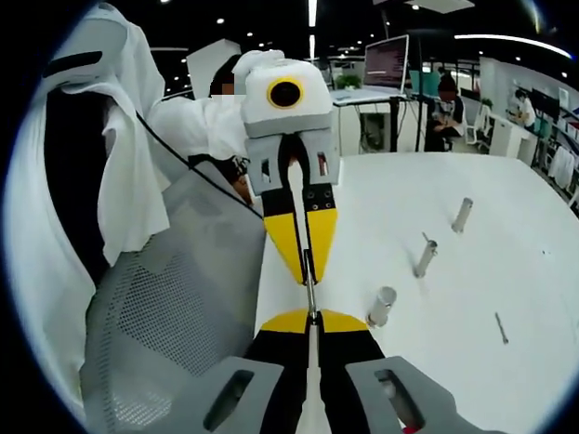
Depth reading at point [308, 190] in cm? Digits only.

13.8

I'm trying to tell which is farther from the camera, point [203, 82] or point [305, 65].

point [203, 82]

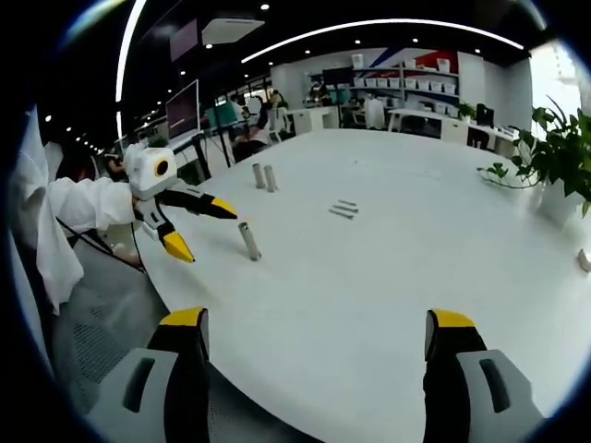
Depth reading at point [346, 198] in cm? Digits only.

39.9

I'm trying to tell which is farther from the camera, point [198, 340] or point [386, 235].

point [386, 235]

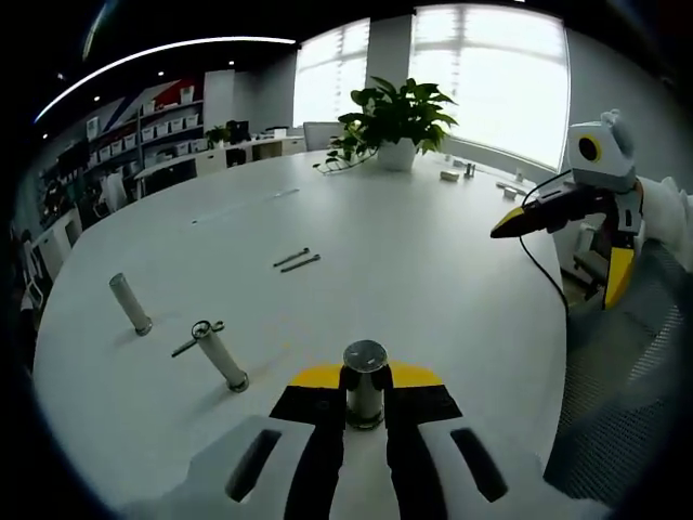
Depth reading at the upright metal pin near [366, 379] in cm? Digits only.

9.3

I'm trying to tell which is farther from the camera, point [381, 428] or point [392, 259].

point [392, 259]

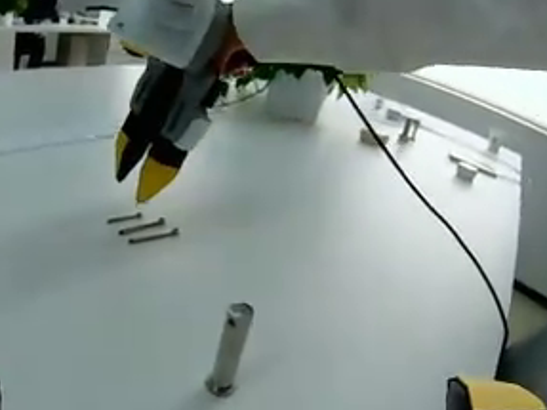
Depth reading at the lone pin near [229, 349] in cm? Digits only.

20.4

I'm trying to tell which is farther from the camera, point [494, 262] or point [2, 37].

point [2, 37]

